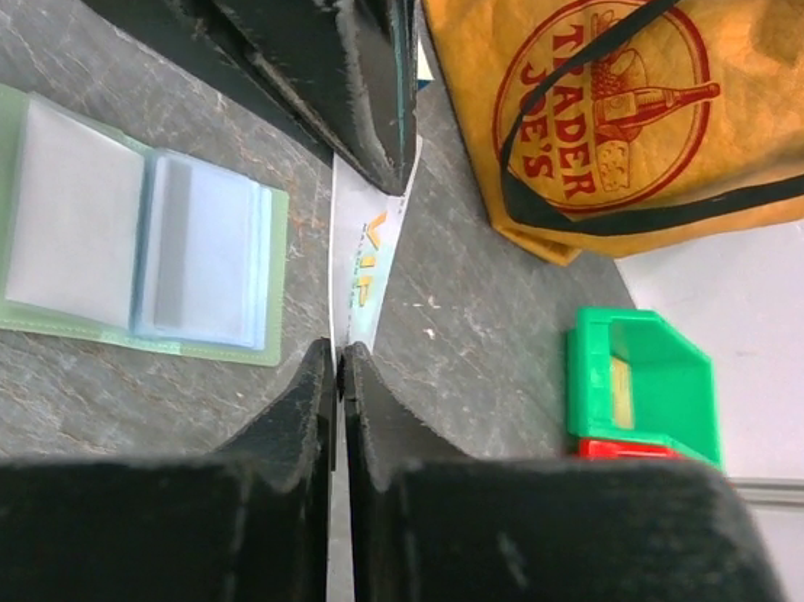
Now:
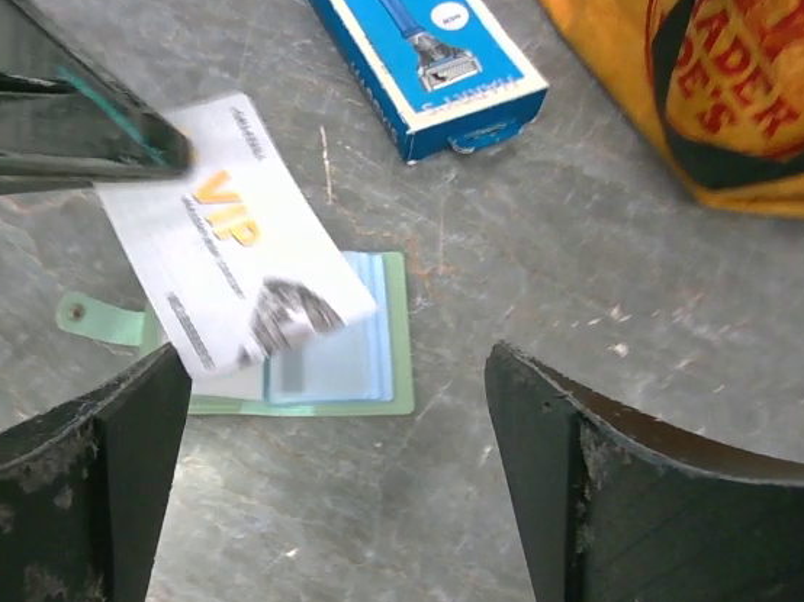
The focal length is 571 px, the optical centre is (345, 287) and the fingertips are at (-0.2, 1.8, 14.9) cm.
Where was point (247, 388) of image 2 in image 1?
[111, 309]
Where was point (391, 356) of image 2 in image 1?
[266, 300]
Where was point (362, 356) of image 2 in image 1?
[240, 295]
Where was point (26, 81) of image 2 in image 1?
out of view
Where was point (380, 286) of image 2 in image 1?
[267, 224]
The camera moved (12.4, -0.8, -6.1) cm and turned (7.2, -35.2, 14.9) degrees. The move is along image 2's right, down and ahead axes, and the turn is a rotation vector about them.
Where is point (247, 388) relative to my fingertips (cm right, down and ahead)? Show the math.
Same point in image 1: (111, 309)
Lens distortion: small
Without the rotation = (111, 309) rotated by (-7.2, 35.2, -14.9) degrees = (495, 392)
Disparity in x = 495 - 247 = 248 px
Pixels from centre = 495 - 345 = 150 px
Depth = (focal length * move right - pixels from centre * move ahead) / disparity = (571 * 12.4 - 150 * (-6.1)) / 248 = (7080.4 - (-915)) / 248 = 7995.4 / 248 = 32.2 cm
Right of the camera = (x - centre x) * depth / focal length = (247 - 345) * 32.2 / 571 = -5.5 cm
Down from the camera = (y - centre y) * depth / focal length = (388 - 287) * 32.2 / 571 = 5.7 cm
Offset = (right, down, depth) - fingertips = (-5.5, 5.7, 32.2) - (-0.2, 1.8, 14.9) = (-5.3, 3.9, 17.3) cm
Is that point where the fingertips would close? no
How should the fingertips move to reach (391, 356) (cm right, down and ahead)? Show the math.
Same point in image 1: (266, 300)
Lens distortion: small
Without the rotation = (266, 300) rotated by (-7.2, 35.2, -14.9) degrees = (655, 351)
Disparity in x = 655 - 391 = 264 px
Pixels from centre = 655 - 345 = 310 px
Depth = (focal length * move right - pixels from centre * move ahead) / disparity = (571 * 12.4 - 310 * (-6.1)) / 264 = (7080.4 - (-1891)) / 264 = 8971.4 / 264 = 34.0 cm
Right of the camera = (x - centre x) * depth / focal length = (391 - 345) * 34.0 / 571 = 2.7 cm
Down from the camera = (y - centre y) * depth / focal length = (356 - 287) * 34.0 / 571 = 4.1 cm
Offset = (right, down, depth) - fingertips = (2.7, 4.1, 34.0) - (-0.2, 1.8, 14.9) = (2.9, 2.3, 19.1) cm
Is that point where the fingertips would close? no
